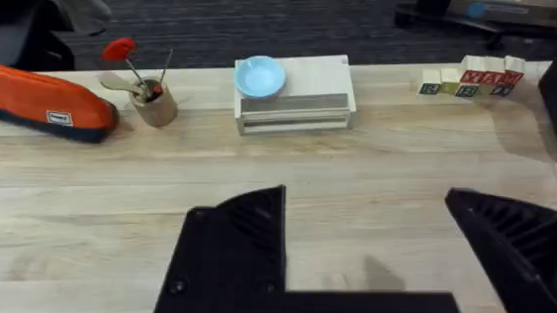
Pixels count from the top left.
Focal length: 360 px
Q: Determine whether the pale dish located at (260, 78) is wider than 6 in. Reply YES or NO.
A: NO
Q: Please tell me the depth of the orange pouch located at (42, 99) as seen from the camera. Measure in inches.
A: Roughly 21.2 in
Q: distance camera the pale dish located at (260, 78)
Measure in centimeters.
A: Roughly 55.9 cm
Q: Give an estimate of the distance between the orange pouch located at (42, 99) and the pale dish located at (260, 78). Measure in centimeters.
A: Roughly 32.8 cm
